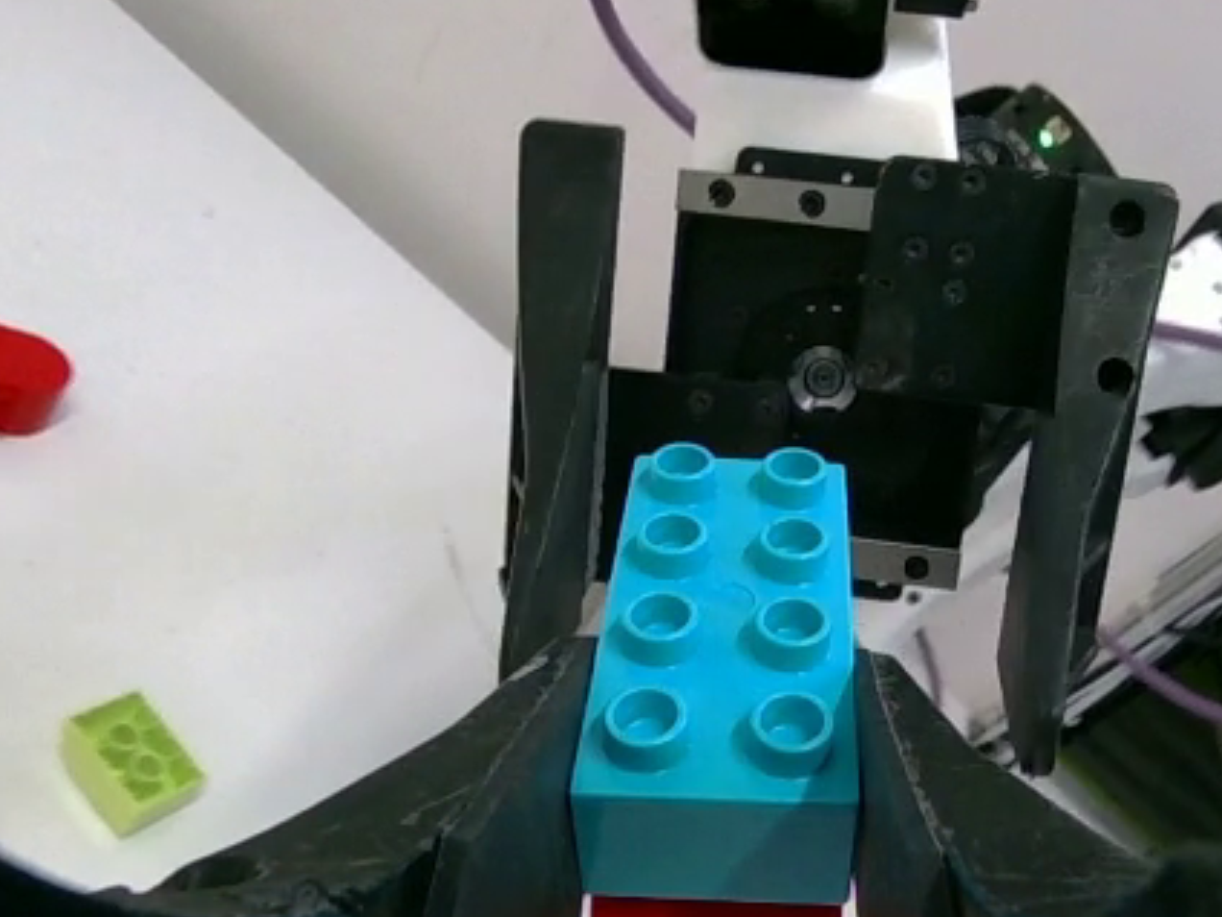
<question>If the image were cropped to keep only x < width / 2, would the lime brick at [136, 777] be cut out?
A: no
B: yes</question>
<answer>A</answer>
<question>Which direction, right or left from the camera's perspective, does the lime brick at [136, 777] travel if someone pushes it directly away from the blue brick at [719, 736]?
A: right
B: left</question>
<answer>B</answer>
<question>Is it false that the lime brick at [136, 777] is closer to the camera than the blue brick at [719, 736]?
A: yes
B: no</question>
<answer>A</answer>
